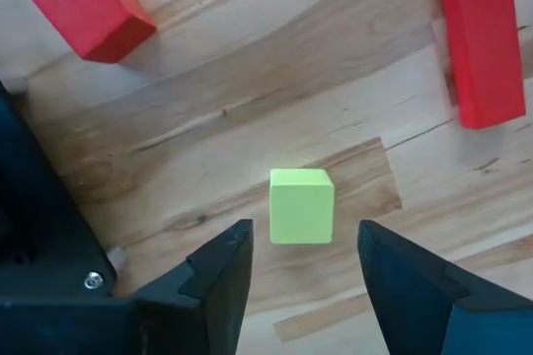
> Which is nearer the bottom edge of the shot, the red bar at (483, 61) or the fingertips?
the fingertips
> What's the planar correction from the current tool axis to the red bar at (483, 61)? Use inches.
right by 3.3; up by 2.3
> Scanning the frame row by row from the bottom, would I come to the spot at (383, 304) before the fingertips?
yes
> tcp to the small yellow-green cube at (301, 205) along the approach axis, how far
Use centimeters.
2.6
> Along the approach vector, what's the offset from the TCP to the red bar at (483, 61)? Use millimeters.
61
